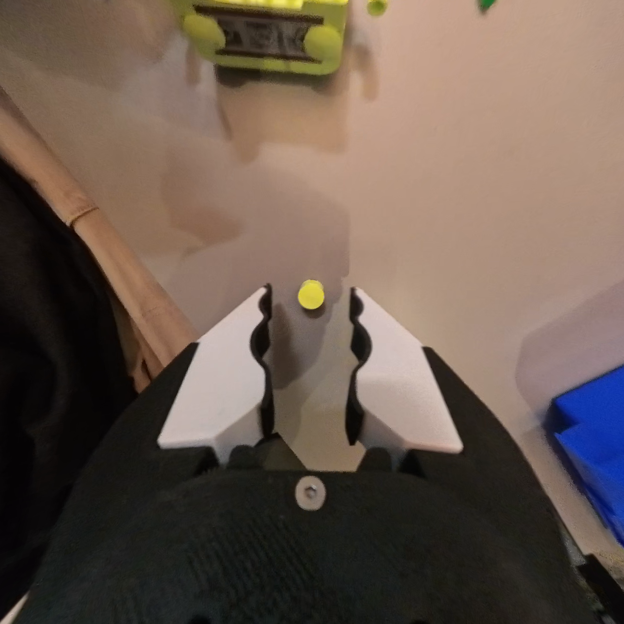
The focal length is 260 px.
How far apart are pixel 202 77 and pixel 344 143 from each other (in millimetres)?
79

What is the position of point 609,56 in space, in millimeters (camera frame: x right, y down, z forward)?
(143, -122, 125)

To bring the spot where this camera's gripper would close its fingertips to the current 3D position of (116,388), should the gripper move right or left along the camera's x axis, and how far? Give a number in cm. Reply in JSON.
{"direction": "left", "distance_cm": 14.9}

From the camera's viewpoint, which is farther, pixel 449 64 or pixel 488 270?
pixel 488 270

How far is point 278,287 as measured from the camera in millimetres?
173

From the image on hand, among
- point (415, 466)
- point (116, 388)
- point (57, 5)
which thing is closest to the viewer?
point (415, 466)

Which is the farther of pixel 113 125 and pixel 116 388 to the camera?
pixel 116 388

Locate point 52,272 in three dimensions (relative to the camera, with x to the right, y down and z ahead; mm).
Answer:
(-162, -25, 163)

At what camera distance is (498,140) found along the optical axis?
0.458 feet

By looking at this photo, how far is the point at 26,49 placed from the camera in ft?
0.427

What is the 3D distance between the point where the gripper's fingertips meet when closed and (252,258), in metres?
0.045

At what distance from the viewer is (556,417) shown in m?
0.204

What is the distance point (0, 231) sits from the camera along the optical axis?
150 millimetres

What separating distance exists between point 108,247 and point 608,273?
33.1 cm

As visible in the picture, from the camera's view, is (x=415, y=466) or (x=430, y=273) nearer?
(x=415, y=466)

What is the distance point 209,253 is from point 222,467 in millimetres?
133

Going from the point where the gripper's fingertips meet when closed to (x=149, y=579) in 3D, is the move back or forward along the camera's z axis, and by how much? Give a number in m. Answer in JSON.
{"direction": "back", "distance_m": 0.113}

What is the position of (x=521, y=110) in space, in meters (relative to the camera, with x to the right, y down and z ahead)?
(0.108, -0.104, 0.134)

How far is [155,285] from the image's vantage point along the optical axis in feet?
0.608

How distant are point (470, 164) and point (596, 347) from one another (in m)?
0.158

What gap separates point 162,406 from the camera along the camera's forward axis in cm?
7.0

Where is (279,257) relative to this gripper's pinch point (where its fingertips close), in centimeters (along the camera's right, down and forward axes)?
(-2.1, -2.0, 1.3)

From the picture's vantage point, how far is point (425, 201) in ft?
0.498

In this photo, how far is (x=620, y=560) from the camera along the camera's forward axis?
3.866ft

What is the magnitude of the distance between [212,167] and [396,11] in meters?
0.115

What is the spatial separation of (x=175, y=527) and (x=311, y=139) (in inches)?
6.46

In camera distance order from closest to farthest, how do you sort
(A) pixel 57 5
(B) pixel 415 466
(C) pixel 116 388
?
(B) pixel 415 466
(A) pixel 57 5
(C) pixel 116 388
